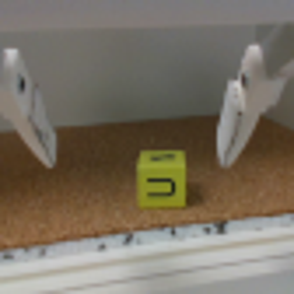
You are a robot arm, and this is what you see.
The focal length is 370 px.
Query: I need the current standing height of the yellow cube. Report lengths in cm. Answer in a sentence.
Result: It's 3.5 cm tall.
